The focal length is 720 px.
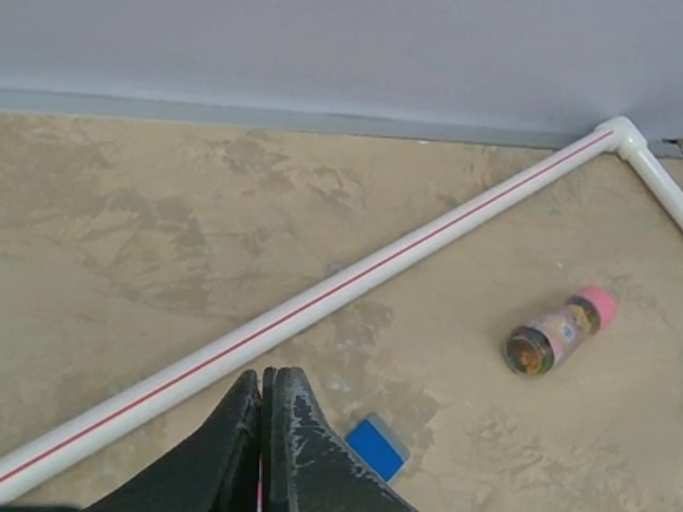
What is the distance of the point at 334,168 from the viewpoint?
25.74 inches

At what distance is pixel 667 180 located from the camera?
0.833m

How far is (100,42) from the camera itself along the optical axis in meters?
0.541

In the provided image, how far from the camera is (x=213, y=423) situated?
0.349 ft

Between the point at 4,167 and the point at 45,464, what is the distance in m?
0.225

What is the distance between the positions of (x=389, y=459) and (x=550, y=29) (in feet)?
1.374

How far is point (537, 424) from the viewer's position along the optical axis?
61.9cm

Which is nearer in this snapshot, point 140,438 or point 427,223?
point 140,438

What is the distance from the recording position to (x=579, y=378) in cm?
66.6

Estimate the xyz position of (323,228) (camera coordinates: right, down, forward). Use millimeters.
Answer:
(-16, -23, 615)

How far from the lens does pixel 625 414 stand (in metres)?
0.670

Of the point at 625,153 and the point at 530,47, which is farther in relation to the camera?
the point at 625,153

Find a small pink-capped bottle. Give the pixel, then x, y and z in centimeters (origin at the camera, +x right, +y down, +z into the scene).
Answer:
(559,331), at (18.6, 6.5, 62.0)

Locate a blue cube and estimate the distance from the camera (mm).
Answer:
(376, 444), 525 mm

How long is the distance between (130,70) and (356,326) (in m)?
0.278

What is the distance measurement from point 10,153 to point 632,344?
593 millimetres

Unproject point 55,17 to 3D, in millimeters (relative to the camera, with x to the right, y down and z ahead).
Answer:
(-207, -172, 507)

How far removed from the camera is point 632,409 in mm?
678

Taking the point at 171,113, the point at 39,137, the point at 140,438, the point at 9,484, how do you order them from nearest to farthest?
1. the point at 9,484
2. the point at 140,438
3. the point at 39,137
4. the point at 171,113
